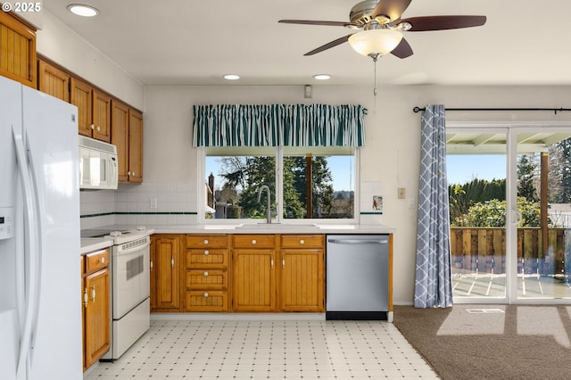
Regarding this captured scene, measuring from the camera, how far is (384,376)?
320cm

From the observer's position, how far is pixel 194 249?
459cm

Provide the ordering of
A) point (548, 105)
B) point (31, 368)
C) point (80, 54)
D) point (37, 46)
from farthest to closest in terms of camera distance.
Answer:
point (548, 105), point (80, 54), point (37, 46), point (31, 368)

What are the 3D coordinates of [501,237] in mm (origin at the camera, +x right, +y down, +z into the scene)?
(2453, 541, 5312)

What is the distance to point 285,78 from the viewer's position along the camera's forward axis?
16.0 feet

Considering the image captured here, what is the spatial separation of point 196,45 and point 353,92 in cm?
207

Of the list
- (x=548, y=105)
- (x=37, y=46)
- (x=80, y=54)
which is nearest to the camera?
(x=37, y=46)

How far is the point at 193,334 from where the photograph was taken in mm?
4164

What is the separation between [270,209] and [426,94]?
7.09 feet

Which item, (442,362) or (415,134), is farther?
(415,134)

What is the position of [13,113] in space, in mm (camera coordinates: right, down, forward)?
(-1108, -311, 1911)

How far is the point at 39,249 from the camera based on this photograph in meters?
2.03

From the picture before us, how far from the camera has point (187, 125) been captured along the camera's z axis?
5.18 meters

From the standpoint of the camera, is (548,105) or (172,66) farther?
(548,105)

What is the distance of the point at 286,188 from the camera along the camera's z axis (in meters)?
5.30

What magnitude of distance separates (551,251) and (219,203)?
3770mm

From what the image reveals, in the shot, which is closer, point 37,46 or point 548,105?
point 37,46

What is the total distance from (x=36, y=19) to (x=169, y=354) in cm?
251

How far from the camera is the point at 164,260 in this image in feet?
15.0

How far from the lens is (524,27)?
132 inches

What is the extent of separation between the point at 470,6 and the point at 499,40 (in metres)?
0.82

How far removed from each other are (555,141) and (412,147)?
5.31ft

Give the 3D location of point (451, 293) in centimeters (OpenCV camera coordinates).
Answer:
(182, 113, 513)
